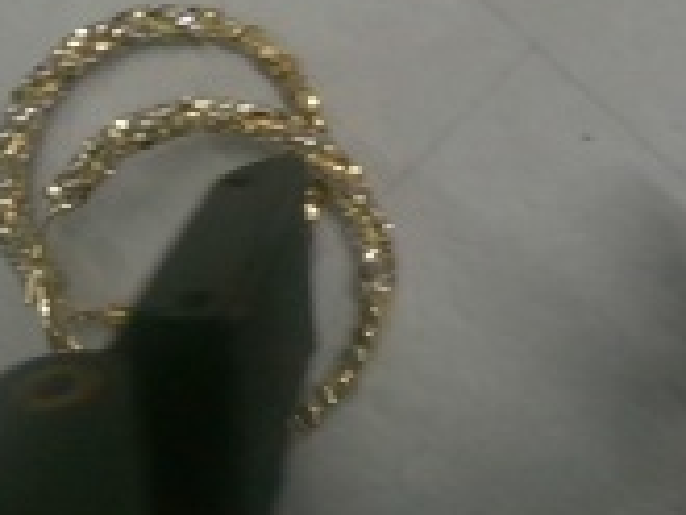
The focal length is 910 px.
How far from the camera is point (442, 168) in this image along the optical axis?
0.117 m

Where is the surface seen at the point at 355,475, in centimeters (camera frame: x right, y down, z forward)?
(0.2, 2.6, 11.2)

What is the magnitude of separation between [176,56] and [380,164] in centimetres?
3.1

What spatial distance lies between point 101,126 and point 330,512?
0.188 ft

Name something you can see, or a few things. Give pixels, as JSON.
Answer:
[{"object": "gold hoop earrings", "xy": [189, 188]}]

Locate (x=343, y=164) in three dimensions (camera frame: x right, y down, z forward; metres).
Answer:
(0.000, -0.012, 0.117)

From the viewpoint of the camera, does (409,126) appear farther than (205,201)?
Yes

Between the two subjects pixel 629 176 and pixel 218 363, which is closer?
pixel 218 363

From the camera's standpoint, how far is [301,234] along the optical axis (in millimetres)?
90

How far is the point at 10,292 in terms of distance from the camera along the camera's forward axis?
0.120 meters

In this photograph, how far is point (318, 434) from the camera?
11.3 centimetres

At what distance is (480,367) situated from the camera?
11.3 centimetres

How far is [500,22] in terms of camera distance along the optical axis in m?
0.119

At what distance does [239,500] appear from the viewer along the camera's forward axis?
0.072 m

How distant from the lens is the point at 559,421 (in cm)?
11.1

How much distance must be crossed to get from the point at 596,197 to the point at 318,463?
0.048 meters
